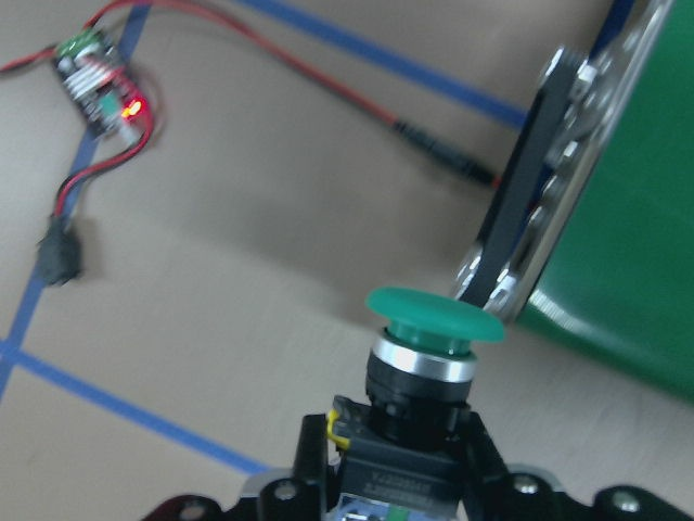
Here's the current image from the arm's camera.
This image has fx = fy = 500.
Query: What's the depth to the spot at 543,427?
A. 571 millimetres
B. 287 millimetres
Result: B. 287 millimetres
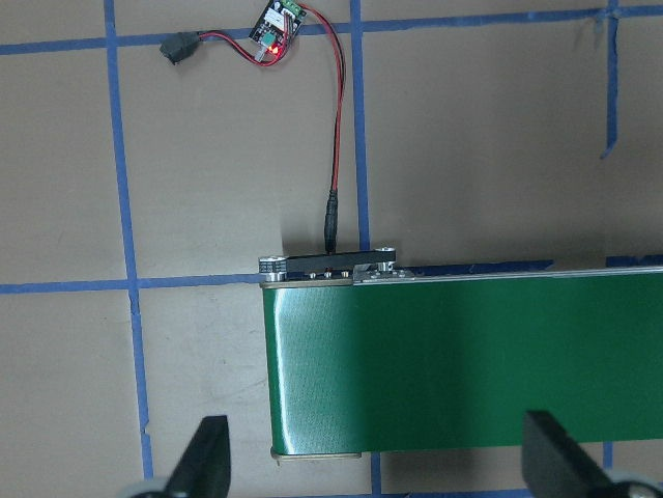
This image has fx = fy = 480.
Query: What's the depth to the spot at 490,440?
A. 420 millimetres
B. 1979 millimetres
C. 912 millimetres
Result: A. 420 millimetres
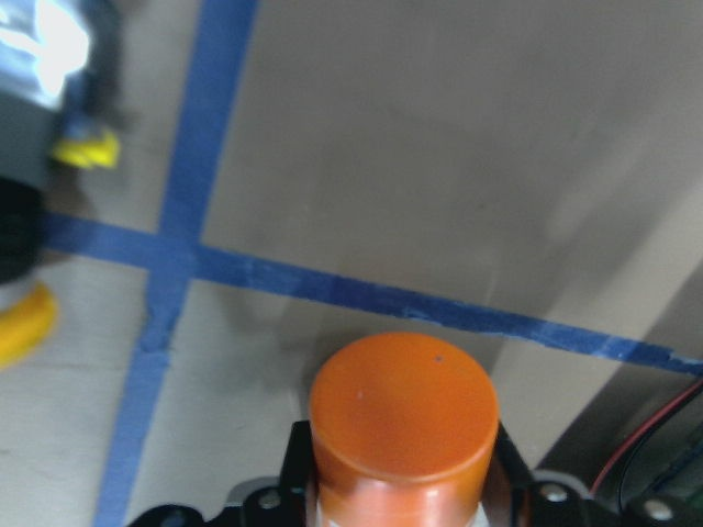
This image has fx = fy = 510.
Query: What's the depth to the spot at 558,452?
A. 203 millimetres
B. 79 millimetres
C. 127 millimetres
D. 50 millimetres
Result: A. 203 millimetres
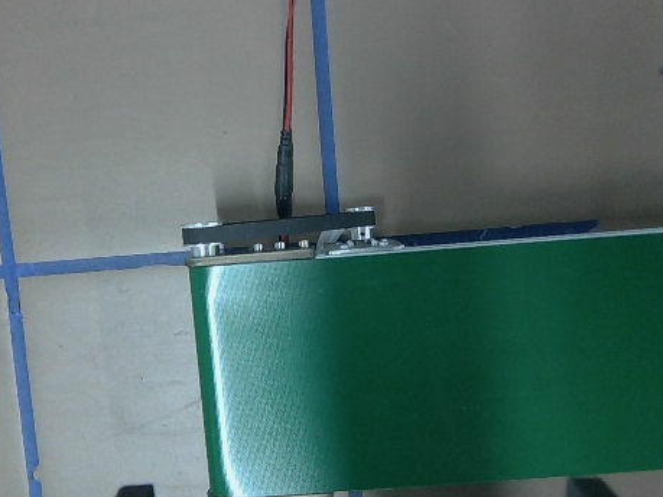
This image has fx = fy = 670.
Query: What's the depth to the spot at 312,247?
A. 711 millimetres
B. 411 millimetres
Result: B. 411 millimetres
